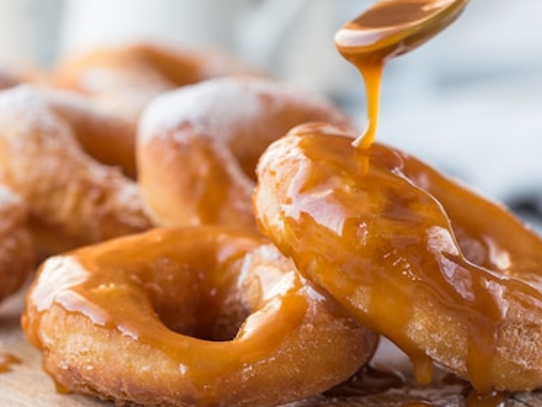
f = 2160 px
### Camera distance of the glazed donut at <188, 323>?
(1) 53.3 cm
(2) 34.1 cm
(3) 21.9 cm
1

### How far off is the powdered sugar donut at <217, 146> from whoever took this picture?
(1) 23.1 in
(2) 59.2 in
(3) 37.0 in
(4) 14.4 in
1

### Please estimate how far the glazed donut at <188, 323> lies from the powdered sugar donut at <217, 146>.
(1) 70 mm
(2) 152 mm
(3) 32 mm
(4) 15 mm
1

